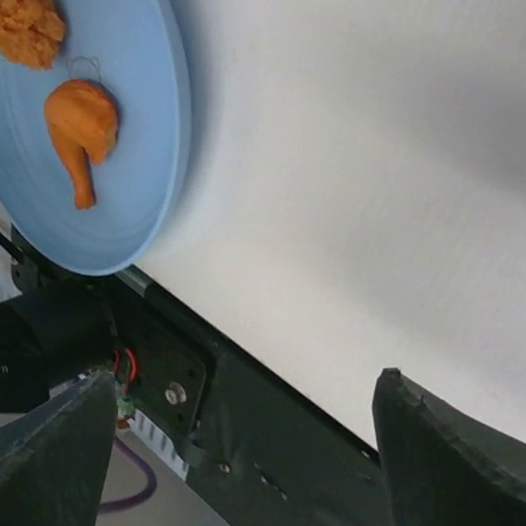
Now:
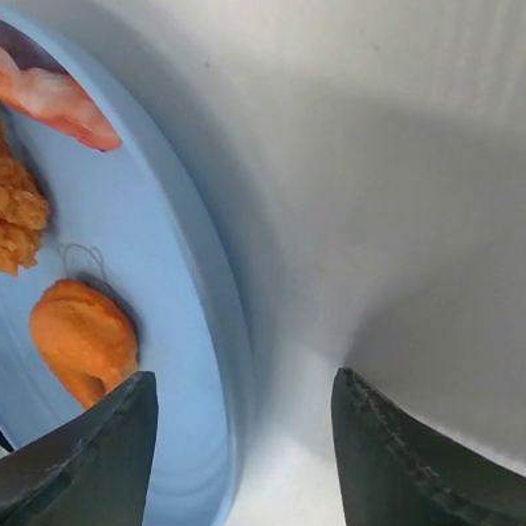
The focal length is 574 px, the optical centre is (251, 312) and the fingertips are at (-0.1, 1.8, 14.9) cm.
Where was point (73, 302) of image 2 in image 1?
[78, 90]
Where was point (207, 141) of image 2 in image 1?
out of view
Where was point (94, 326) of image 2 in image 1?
[92, 105]
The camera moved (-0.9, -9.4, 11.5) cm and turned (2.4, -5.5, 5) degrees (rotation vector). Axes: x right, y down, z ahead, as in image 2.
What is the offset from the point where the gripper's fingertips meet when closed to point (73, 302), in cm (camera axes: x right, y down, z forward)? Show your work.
Same point in image 1: (78, 90)
Lens distortion: small
Corrected for the turn = (78, 90) rotated by (-2.4, 5.5, -5) degrees = (122, 135)
Shift in y = 135 - 302 = -167 px
Pixels from centre = 135 - 312 = -177 px
Depth = (focal length * move down - pixels from centre * move ahead) / shift = (574 * (-9.4) - (-177) * 11.5) / (-167) = (-5395.6 - (-2035.5)) / (-167) = -3360.1 / (-167) = 20.1 cm
Right of the camera = (x - centre x) * depth / focal length = (73 - 251) * 20.1 / 574 = -6.2 cm
Down from the camera = (y - centre y) * depth / focal length = (302 - 312) * 20.1 / 574 = -0.4 cm
Offset = (right, down, depth) - fingertips = (-6.2, -0.4, 20.1) - (-0.1, 1.8, 14.9) = (-6.1, -2.2, 5.2) cm
Would the fingertips close on that exact spot? no
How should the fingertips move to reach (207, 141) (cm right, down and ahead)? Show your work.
Same point in image 1: out of view, so can't triangulate
Estimated depth ≈ 15.2 cm
Right of the camera = (x - centre x) * depth / focal length = (207 - 251) * 15.2 / 574 = -1.2 cm
Down from the camera = (y - centre y) * depth / focal length = (141 - 312) * 15.2 / 574 = -4.5 cm
Offset = (right, down, depth) - fingertips = (-1.2, -4.5, 15.2) - (-0.1, 1.8, 14.9) = (-1.1, -6.3, 0.3) cm
Would the fingertips close on that exact spot? no
